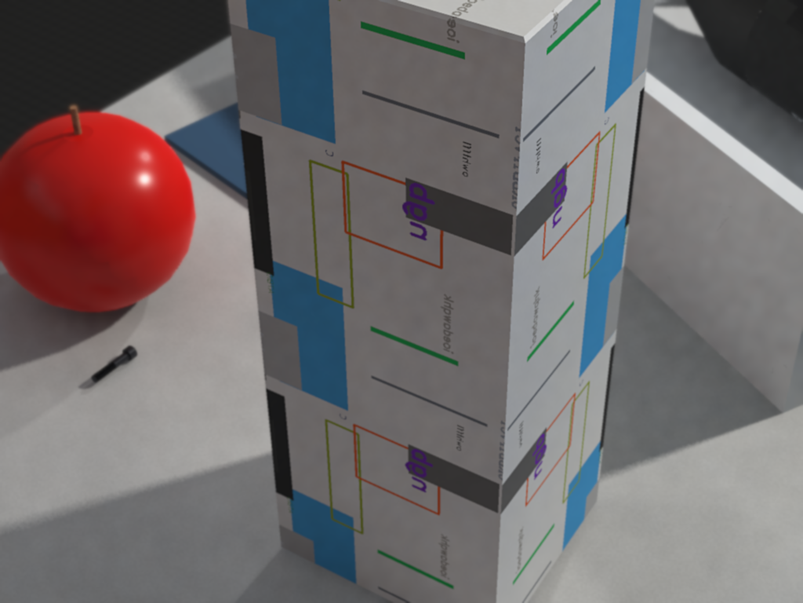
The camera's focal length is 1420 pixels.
### What's the distance to pixel (467, 128) from the camera position?
a) 29.1 centimeters
b) 16.2 centimeters
a) 29.1 centimeters

### Could you estimate how far the bolt at pixel (115, 363) is from the camera?
a) 101.8 centimeters
b) 48.3 centimeters
b) 48.3 centimeters

### Tell me the distance from the viewpoint to pixel (346, 52).
a) 42.8 centimeters
b) 20.7 centimeters
c) 29.7 centimeters
d) 14.4 centimeters
c) 29.7 centimeters

### Which object lies further away from the lens, pixel (427, 193) or pixel (125, 99)?
a) pixel (427, 193)
b) pixel (125, 99)
b) pixel (125, 99)

### pixel (71, 137) or pixel (143, 115) nearer to camera
a) pixel (71, 137)
b) pixel (143, 115)
a) pixel (71, 137)

### What distance separates pixel (38, 236) from the camera?
a) 23.6 centimeters
b) 46.7 centimeters
c) 92.6 centimeters
b) 46.7 centimeters

### Estimate, in the real 3D scene, the distance from pixel (125, 99) to the bolt at pixel (115, 363).
a) 17.6 centimeters
b) 9.0 centimeters
a) 17.6 centimeters

